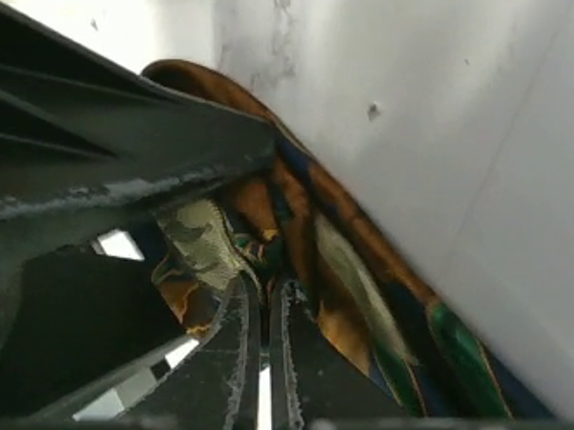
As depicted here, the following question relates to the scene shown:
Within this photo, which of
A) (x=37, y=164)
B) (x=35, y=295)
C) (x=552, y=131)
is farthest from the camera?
(x=35, y=295)

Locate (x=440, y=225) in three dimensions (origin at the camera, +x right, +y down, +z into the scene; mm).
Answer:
(28, 2, 123)

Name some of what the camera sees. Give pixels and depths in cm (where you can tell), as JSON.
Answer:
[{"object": "orange-green tie", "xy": [369, 303]}, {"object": "marble table", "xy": [508, 42], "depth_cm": 9.6}]

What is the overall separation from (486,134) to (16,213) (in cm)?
7.7

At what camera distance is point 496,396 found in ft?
0.383

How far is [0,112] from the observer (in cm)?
13.0

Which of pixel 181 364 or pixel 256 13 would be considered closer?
pixel 181 364

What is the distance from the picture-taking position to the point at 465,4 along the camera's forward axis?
0.100 metres

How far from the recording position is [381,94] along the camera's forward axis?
12.5 cm

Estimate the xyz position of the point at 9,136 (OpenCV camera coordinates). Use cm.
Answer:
(-5.4, -1.5, 13.2)

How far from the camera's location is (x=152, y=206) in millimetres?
135

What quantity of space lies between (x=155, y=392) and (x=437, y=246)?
6.2 cm

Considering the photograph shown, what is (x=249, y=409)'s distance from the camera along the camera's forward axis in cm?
8.5

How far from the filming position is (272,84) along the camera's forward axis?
157 millimetres

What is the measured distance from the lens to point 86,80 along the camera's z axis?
148 millimetres

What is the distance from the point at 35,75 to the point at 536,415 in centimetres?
11.9

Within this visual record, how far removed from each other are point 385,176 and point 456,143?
23mm

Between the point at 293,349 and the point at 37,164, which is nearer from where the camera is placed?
the point at 293,349
